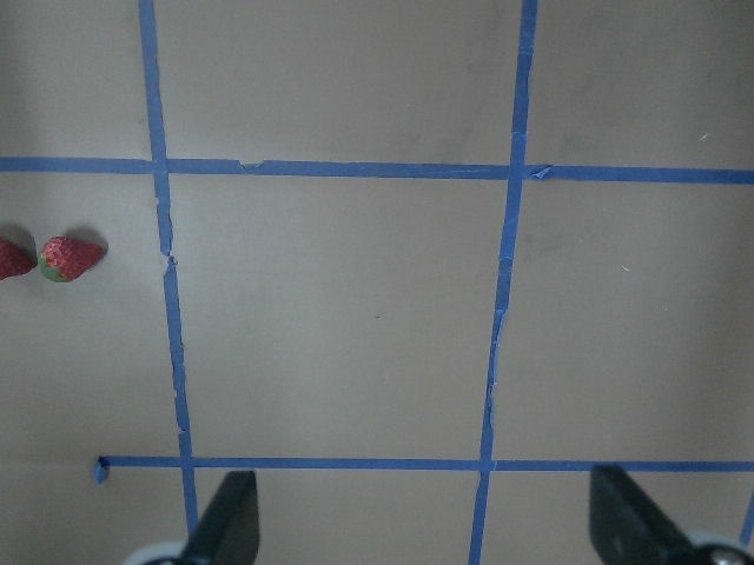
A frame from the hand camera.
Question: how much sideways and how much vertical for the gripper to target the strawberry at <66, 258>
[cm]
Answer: left by 22 centimeters; up by 5 centimeters

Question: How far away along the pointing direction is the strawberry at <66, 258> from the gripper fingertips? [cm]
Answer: 21 centimeters

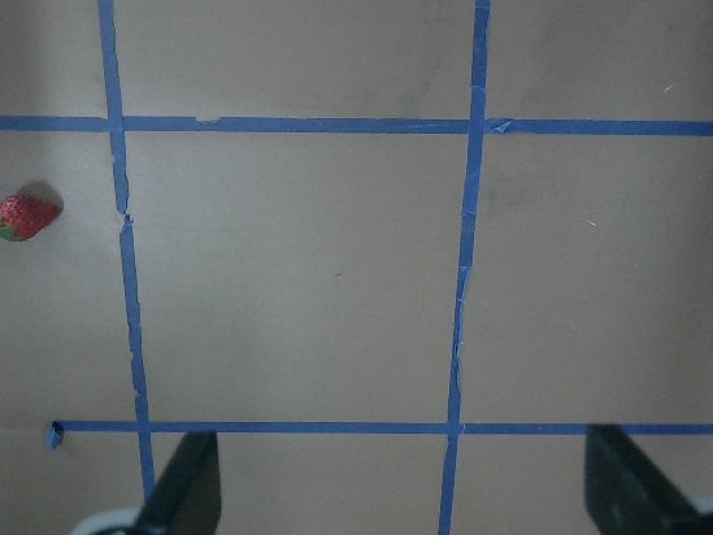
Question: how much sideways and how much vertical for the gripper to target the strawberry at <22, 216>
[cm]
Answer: left by 23 centimeters; up by 4 centimeters

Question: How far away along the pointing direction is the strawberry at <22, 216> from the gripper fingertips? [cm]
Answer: 24 centimeters

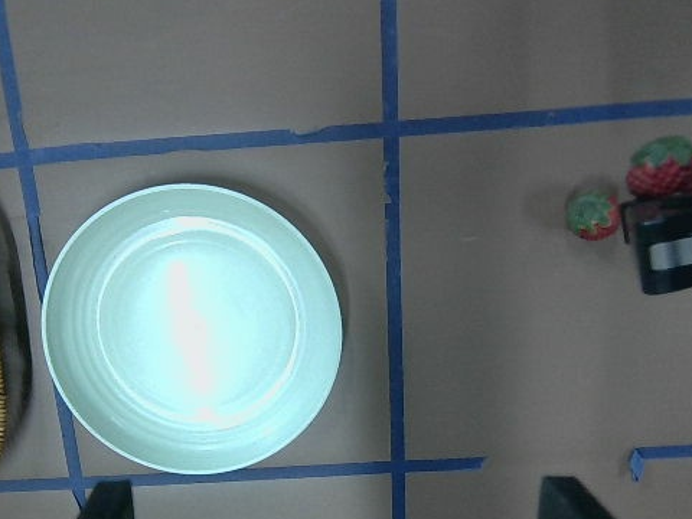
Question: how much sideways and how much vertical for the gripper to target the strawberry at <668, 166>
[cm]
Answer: right by 15 centimeters; up by 8 centimeters

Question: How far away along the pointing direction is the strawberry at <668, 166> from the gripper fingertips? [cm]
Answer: 16 centimeters

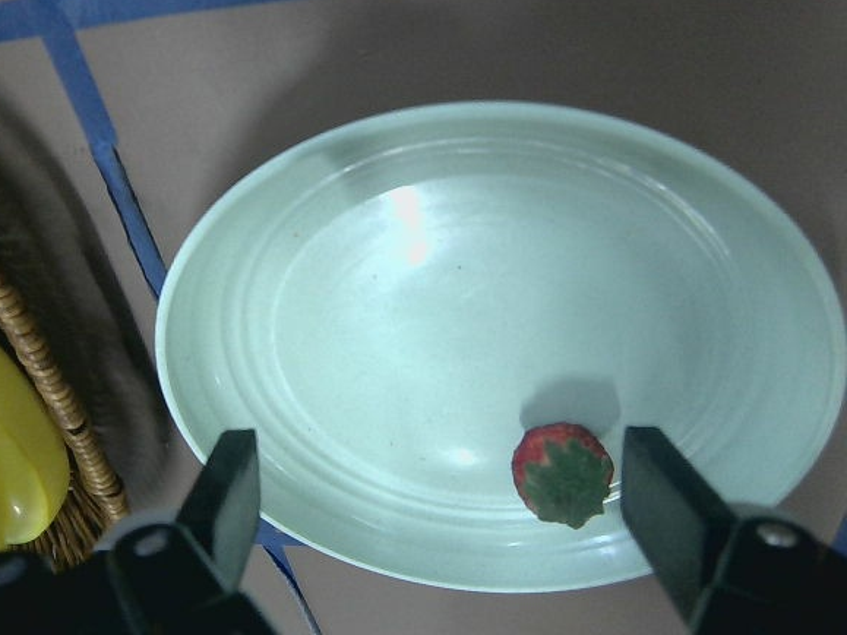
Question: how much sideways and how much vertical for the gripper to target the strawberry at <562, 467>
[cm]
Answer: right by 4 centimeters; down by 3 centimeters

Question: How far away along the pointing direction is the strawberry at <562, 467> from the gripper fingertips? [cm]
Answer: 5 centimeters

